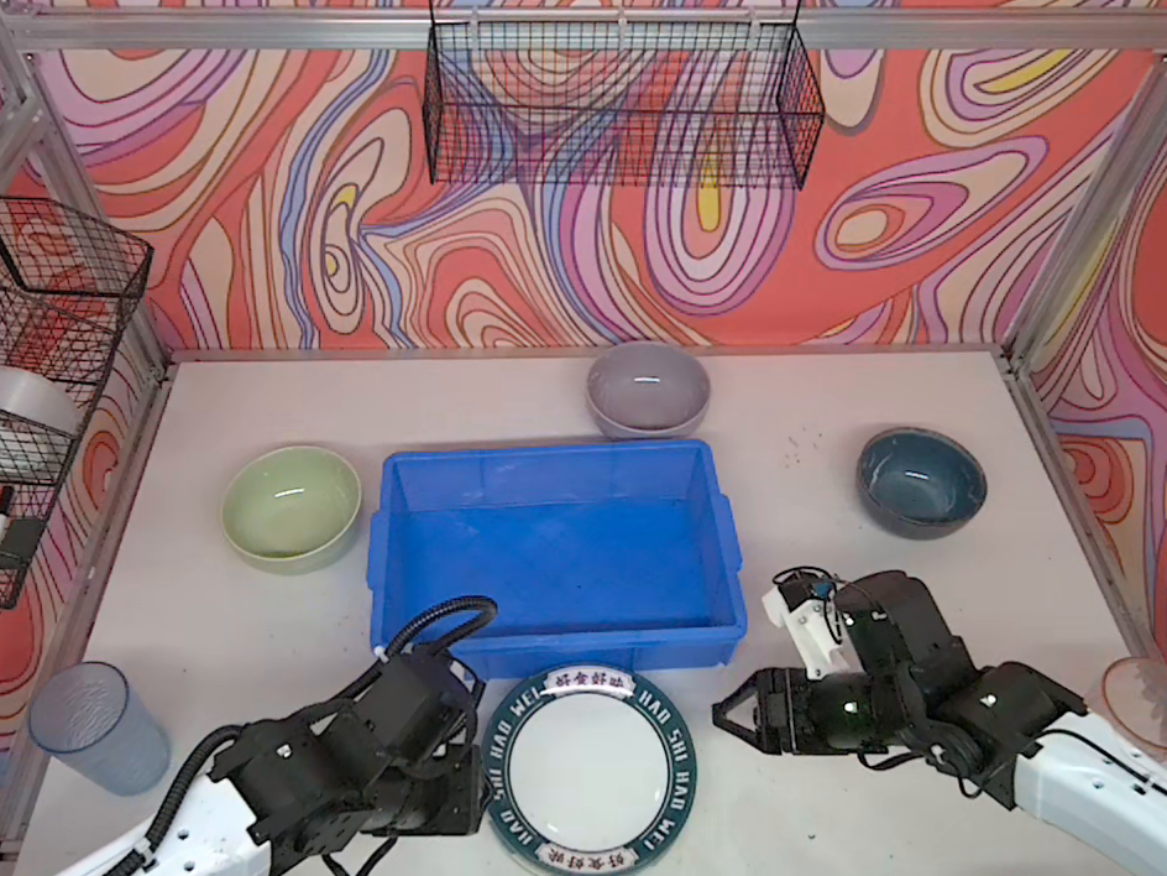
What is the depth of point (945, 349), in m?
1.291
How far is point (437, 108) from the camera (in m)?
0.961
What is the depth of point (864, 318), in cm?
126.2
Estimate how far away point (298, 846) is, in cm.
54.6
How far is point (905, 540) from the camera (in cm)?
104.3
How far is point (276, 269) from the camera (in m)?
1.179
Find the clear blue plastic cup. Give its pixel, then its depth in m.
(123, 740), 0.756 m
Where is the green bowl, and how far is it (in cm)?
(286, 509), 105.3 cm
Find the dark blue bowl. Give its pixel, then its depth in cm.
(919, 484), 109.0 cm
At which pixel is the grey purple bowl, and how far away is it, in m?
(648, 387), 1.157 m
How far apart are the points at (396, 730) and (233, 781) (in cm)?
10.4
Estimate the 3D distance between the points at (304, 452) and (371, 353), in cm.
27.2
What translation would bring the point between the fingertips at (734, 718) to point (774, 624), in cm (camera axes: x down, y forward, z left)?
-9.0, -3.2, -2.7
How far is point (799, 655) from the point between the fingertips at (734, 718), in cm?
10.8
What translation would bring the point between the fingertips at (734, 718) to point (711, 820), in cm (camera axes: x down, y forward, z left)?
10.8, 3.9, 1.4
